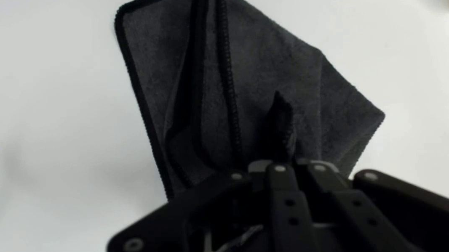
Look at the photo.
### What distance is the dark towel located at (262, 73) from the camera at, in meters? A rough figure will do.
0.19 m

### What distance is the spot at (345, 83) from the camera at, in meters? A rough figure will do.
0.23 m

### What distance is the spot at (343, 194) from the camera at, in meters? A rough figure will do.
0.10 m

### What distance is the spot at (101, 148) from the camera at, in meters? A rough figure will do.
0.23 m

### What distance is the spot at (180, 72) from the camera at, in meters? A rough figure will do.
0.23 m

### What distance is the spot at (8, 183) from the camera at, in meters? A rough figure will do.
0.23 m

